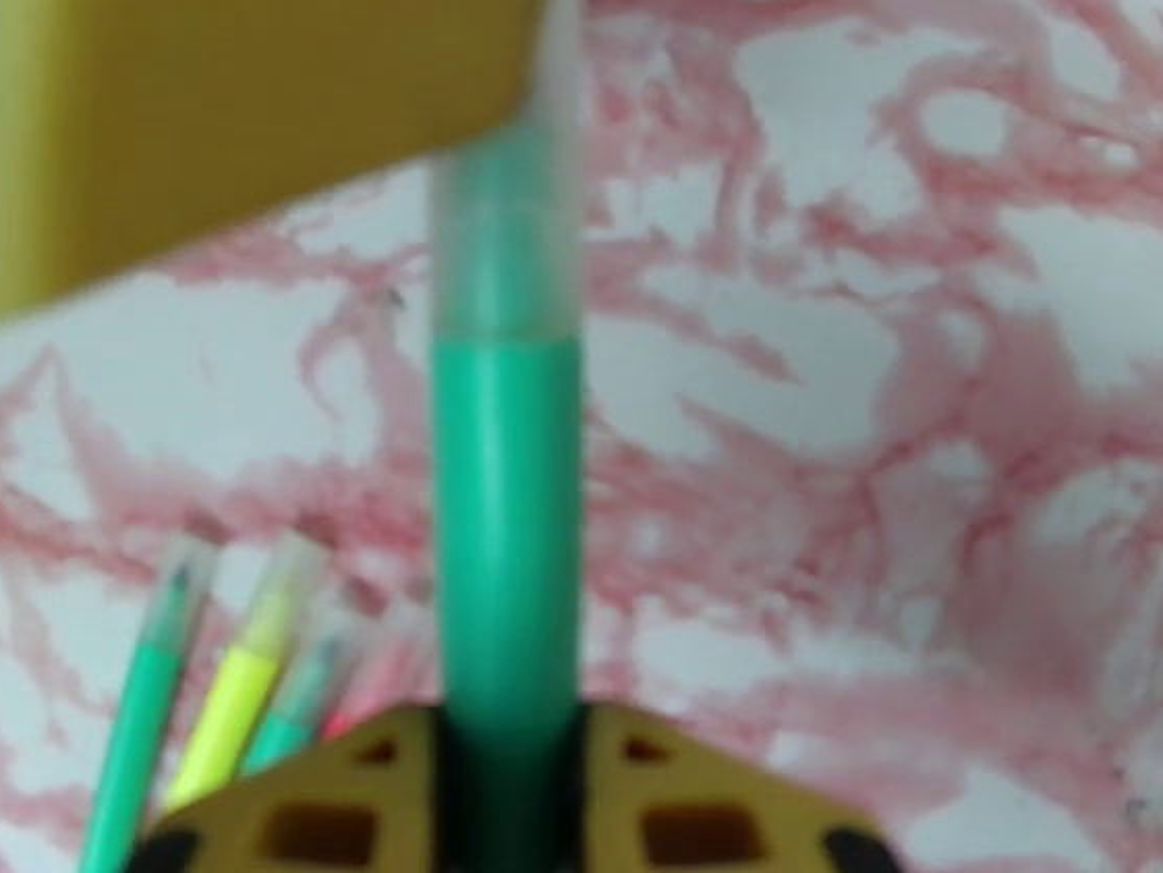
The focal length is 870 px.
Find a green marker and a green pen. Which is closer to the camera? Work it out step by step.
Green marker: pixel (504, 193), depth ≈ 7.7 cm
Green pen: pixel (171, 618), depth ≈ 22.6 cm
Comparison: 7.7 < 22.6
Closer to the camera: green marker
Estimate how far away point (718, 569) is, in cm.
20.8
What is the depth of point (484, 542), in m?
0.08
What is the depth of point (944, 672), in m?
0.19
